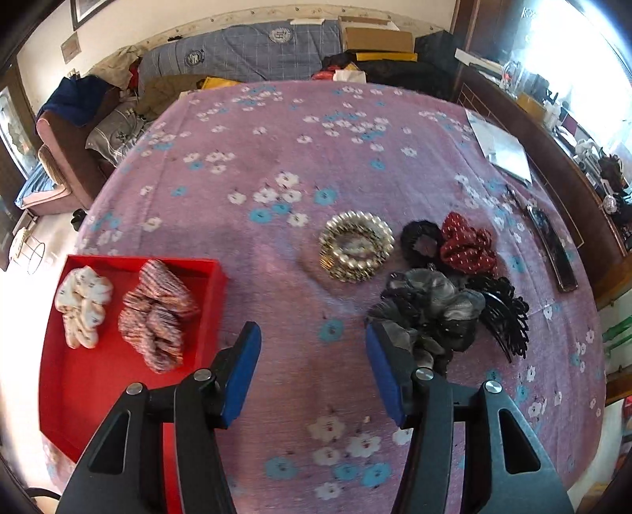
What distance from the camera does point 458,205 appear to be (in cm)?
28.5

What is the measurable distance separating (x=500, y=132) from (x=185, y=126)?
72.6 centimetres

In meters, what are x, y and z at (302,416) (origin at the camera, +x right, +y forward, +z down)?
(-0.009, 0.168, 0.122)

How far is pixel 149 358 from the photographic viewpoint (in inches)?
5.93

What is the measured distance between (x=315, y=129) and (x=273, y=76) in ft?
3.922

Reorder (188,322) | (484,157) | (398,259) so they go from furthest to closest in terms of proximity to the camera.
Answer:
(484,157) > (398,259) > (188,322)

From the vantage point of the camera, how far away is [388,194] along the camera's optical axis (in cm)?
28.5

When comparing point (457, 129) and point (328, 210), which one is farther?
point (457, 129)

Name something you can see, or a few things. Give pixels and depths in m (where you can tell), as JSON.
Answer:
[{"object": "black scrunchie", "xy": [421, 241], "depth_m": 0.251}, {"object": "dark flat case", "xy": [553, 249]}, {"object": "red dotted scrunchie", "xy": [468, 245], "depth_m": 0.206}, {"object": "pearl bracelet ring", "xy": [356, 251]}, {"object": "red tray", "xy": [99, 390]}, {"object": "white paper", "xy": [504, 150], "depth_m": 0.365}]

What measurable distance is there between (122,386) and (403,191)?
1.291 ft

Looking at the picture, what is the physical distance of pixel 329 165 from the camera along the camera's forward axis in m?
0.306

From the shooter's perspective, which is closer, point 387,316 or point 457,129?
point 387,316

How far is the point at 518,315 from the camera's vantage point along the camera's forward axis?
17.7 centimetres

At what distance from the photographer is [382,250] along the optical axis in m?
0.232

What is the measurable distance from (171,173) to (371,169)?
29.2 centimetres

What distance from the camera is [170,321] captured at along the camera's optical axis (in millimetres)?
173

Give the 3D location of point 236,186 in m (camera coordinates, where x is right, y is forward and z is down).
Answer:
(-0.099, 0.284, -0.098)

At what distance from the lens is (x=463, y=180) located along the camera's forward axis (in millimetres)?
310
